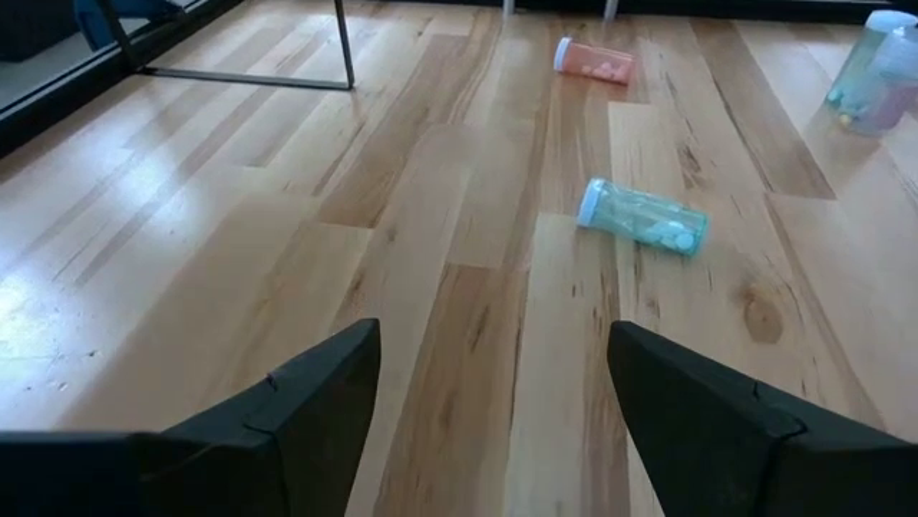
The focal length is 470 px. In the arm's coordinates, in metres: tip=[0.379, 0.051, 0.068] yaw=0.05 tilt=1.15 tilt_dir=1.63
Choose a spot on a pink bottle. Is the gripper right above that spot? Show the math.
Pink bottle: at (600, 63)
Going straight down, the gripper lands at: (495, 481)
Offset right in the picture ~ 0.101 m
Offset up in the picture ~ 0.317 m
Picture right, in the arm's axes = (cos(yaw), sin(yaw)) = (cos(0.05), sin(0.05)) = (0.999, 0.050)
Picture up, in the arm's axes = (-sin(yaw), cos(yaw)) = (-0.050, 0.999)
Move = offset right * picture right + offset up * picture up = 0.101 * (0.999, 0.050) + 0.317 * (-0.050, 0.999) = (0.085, 0.322) m
Goal = tip + move = (0.379, 0.051) + (0.085, 0.322) = (0.464, 0.373) m
Length of the move = sqrt(0.085**2 + 0.322**2) = 0.333 m
Lined up (within 0.02 m)? 0.333 >= 0.02, so no
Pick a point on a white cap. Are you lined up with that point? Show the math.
White cap: at (565, 40)
Going straight down, the gripper lands at: (495, 481)
Offset right in the picture ~ 0.075 m
Offset up in the picture ~ 0.334 m
Picture right, in the arm's axes = (cos(yaw), sin(yaw)) = (cos(0.05), sin(0.05)) = (0.999, 0.050)
Picture up, in the arm's axes = (-sin(yaw), cos(yaw)) = (-0.050, 0.999)
Move = offset right * picture right + offset up * picture up = 0.075 * (0.999, 0.050) + 0.334 * (-0.050, 0.999) = (0.058, 0.337) m
Goal = tip + move = (0.379, 0.051) + (0.058, 0.337) = (0.437, 0.388) m
Length of the move = sqrt(0.058**2 + 0.337**2) = 0.342 m
Lined up (within 0.02 m)? 0.342 >= 0.02, so no
